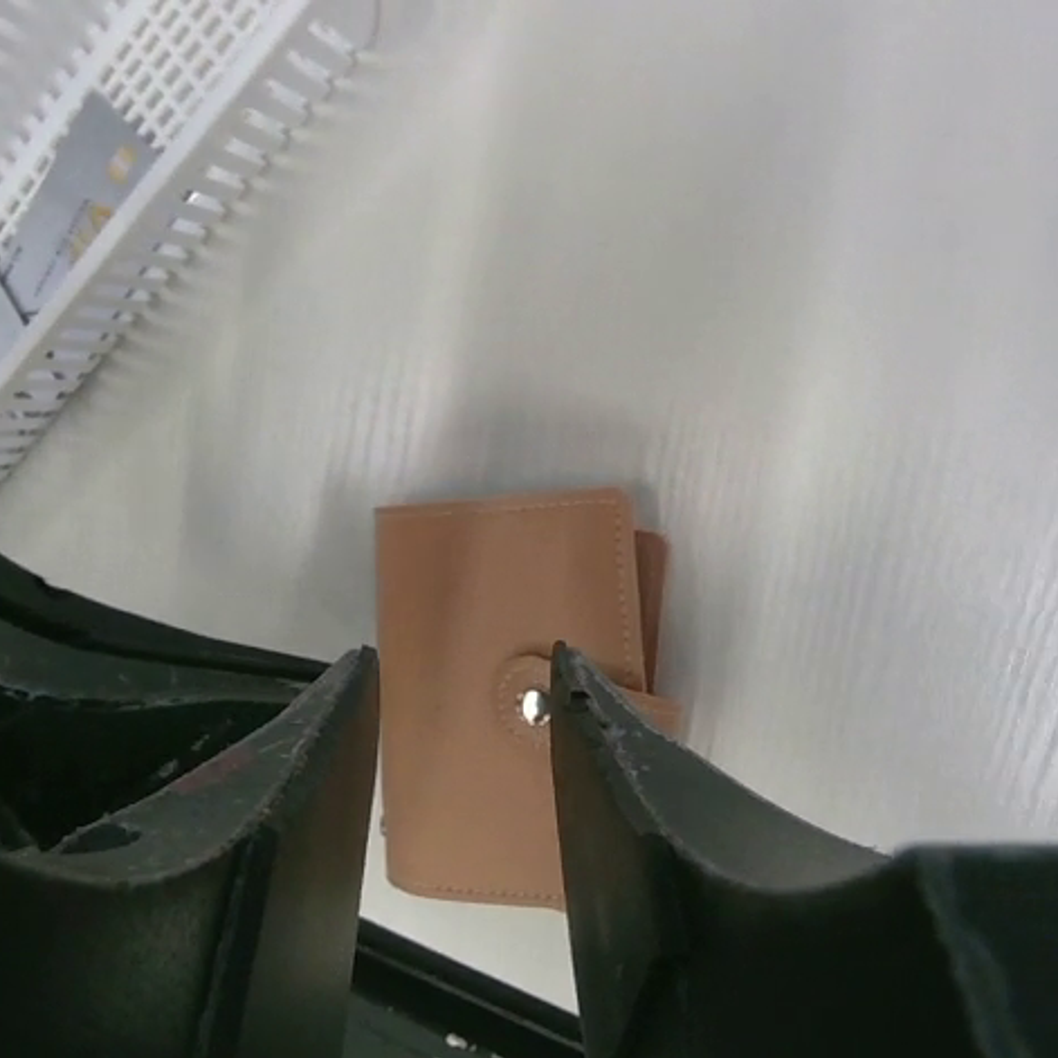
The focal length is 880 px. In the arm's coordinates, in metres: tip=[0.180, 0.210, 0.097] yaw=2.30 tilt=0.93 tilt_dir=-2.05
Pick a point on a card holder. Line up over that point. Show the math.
Card holder: pixel (490, 582)
Spot straight below the gripper: (592, 624)
Gap right in the picture ≈ -0.026 m
Gap up in the picture ≈ 0.010 m
Picture right, in the arm's axes = (cos(yaw), sin(yaw)) = (cos(2.30), sin(2.30)) = (-0.666, 0.746)
Picture up, in the arm's axes = (-sin(yaw), cos(yaw)) = (-0.746, -0.666)
Move = gap right × picture right + gap up × picture up = -0.026 × (-0.666, 0.746) + 0.010 × (-0.746, -0.666) = (0.010, -0.026) m
Target = tip + move = (0.180, 0.210) + (0.010, -0.026) = (0.190, 0.184) m
Length of the move = √(0.010² + (-0.026)²) = 0.028 m
Already lined up (within 0.02 m)? 0.028 ≥ 0.02, so no
